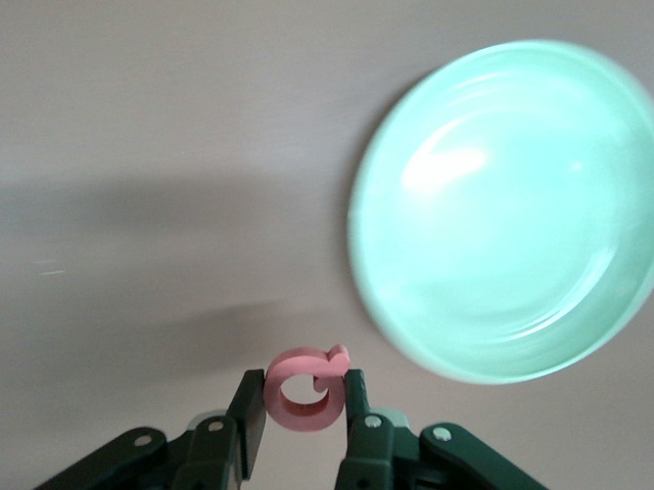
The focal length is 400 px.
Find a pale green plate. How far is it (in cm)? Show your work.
Position in the image: (503, 203)
Edge pixels: (501, 45), (501, 382)
Apparent size = 382 - 45 = 337 px
True size ≈ 19.9 cm
Depth = focal length × true size / apparent size = 400 × 19.9 / 337 = 23.6 cm
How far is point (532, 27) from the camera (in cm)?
23.5
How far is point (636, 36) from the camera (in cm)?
24.5
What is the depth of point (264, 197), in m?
0.229
